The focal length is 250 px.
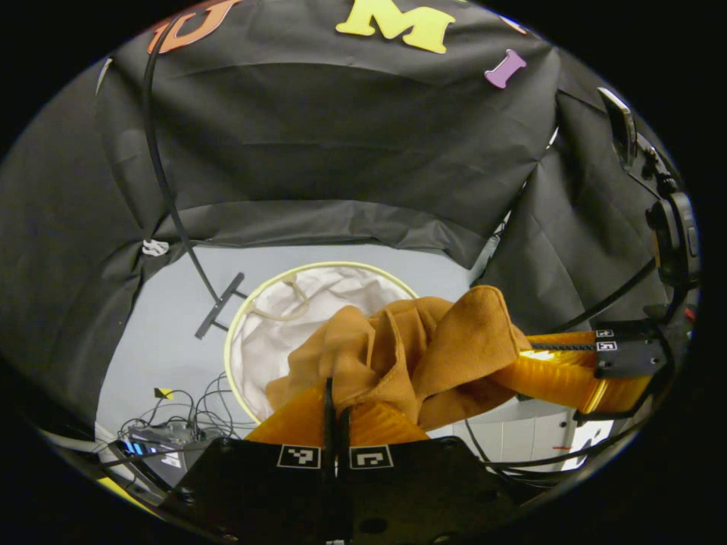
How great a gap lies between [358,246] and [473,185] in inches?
23.87

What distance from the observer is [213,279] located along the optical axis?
0.895 m

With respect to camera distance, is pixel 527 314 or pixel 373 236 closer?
pixel 527 314

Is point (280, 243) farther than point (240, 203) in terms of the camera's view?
Yes

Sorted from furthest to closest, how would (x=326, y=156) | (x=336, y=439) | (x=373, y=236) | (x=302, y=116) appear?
(x=373, y=236), (x=326, y=156), (x=302, y=116), (x=336, y=439)

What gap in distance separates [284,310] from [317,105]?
2.053ft

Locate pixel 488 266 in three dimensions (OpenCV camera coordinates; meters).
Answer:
(0.623, -0.035, 1.104)

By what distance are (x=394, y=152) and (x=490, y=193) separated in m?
0.444

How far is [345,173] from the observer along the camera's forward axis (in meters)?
0.786

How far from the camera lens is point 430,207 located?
97.4 cm

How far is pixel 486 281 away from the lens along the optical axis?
1.104 m

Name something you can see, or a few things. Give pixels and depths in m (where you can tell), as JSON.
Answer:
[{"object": "laundry hamper", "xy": [250, 322], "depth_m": 0.401}, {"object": "brown garment", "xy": [416, 347]}, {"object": "grey floor", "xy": [174, 318], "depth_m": 0.751}]

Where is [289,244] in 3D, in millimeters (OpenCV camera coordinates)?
(-325, -144, 1045)

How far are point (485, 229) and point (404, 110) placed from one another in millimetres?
720

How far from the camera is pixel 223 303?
843 millimetres

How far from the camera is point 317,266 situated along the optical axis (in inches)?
17.96

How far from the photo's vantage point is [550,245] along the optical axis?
714mm

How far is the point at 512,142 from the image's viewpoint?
2.141 feet
